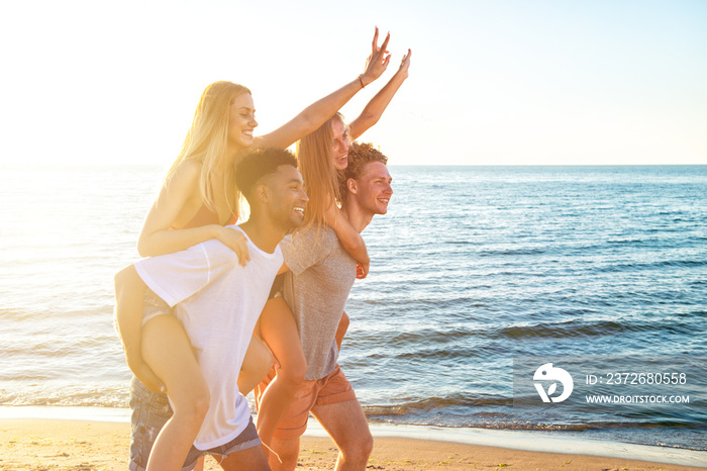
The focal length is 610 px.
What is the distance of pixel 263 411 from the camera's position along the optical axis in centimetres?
366

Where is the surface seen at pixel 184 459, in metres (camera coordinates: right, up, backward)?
(-0.72, -0.95, -2.59)

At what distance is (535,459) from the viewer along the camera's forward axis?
245 inches

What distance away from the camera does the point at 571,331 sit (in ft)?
39.5

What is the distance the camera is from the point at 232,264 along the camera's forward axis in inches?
107

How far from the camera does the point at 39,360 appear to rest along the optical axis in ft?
32.3

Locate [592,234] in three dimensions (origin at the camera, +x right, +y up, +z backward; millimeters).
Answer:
(11684, 25, -29750)

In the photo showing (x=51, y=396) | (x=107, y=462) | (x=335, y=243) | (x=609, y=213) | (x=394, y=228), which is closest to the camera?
(x=335, y=243)

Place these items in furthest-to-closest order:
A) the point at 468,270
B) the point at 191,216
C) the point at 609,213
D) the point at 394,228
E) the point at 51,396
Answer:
the point at 609,213, the point at 394,228, the point at 468,270, the point at 51,396, the point at 191,216

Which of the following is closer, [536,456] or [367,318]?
[536,456]

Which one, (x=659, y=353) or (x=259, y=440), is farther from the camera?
(x=659, y=353)

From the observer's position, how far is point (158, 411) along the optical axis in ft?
9.05

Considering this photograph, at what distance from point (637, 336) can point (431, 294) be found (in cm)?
486

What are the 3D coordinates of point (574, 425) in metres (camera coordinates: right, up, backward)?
(2.70, -2.32, -7.44)

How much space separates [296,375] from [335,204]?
3.40 feet

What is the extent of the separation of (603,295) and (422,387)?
8811 millimetres

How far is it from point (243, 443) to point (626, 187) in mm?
84859

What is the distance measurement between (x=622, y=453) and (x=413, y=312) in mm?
6697

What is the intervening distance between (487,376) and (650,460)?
10.0ft

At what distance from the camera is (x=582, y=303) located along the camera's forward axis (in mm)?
14516

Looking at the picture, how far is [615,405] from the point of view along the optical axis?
8.11m

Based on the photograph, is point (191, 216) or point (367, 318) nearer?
point (191, 216)

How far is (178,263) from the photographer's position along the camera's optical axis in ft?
8.79
